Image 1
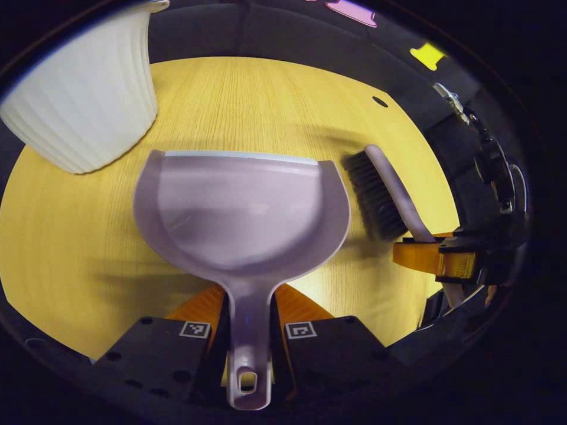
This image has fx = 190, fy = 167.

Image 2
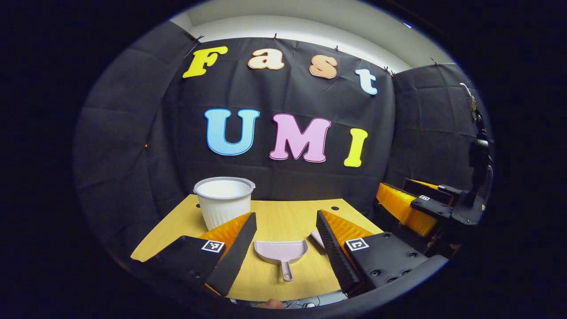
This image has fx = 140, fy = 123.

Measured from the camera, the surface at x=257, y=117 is 64.5 centimetres away.
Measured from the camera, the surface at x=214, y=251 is 6.2 centimetres away.
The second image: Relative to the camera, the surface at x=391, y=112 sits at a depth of 73.7 centimetres.
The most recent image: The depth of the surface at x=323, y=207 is 70.2 centimetres.
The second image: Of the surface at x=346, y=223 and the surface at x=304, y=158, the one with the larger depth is the surface at x=304, y=158.
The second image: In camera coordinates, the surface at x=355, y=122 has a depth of 72.3 centimetres.
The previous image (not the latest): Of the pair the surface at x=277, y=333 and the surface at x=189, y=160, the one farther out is the surface at x=189, y=160.
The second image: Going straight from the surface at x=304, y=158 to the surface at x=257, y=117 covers 33.0 centimetres.
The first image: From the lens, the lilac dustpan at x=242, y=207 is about 16.6 centimetres away.
